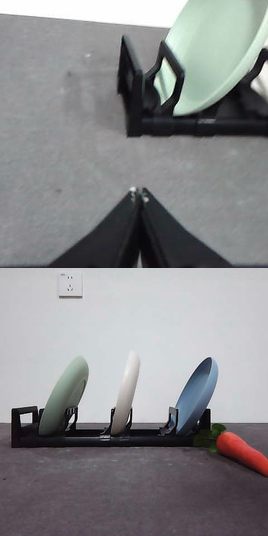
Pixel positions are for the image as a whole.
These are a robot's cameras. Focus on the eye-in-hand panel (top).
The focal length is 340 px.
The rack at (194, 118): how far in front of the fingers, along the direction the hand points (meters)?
Close to 0.28 meters.
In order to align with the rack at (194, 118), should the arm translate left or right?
Right, as far as I can tell.
